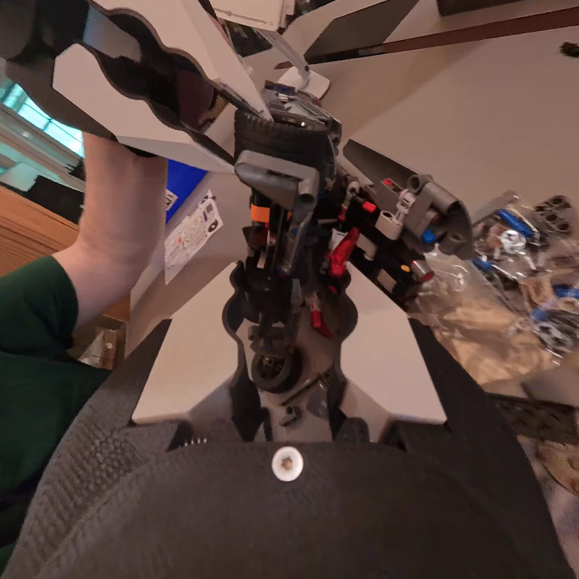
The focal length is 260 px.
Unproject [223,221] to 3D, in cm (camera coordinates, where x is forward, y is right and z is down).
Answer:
(42.1, -10.9, -11.2)

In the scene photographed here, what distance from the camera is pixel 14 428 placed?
11.61 inches

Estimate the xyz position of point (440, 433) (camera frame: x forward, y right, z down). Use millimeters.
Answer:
(59, 35, 33)

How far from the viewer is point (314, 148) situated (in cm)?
10.1

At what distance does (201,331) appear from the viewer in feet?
0.279

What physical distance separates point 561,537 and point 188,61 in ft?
0.790

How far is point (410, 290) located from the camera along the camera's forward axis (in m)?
0.135

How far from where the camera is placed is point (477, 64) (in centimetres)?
23.2

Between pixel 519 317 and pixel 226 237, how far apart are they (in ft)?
1.142

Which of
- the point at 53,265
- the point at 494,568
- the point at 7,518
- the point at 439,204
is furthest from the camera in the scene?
the point at 53,265

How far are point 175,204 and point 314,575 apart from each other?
0.662m

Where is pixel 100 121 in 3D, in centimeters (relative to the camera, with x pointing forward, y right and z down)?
(12.4, -9.2, -8.2)

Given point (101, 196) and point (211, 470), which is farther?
point (101, 196)

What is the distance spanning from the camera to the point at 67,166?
4.299 meters

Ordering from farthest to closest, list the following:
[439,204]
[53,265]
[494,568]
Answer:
[53,265] → [439,204] → [494,568]

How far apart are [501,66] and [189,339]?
324mm

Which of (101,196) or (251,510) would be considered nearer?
(251,510)

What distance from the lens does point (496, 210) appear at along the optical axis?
0.549 feet

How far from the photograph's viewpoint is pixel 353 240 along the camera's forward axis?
0.400 ft

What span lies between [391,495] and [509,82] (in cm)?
30.2

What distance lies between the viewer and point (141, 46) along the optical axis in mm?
139

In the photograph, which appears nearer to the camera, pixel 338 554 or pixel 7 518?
pixel 338 554

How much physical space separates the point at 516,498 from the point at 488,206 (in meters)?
0.179
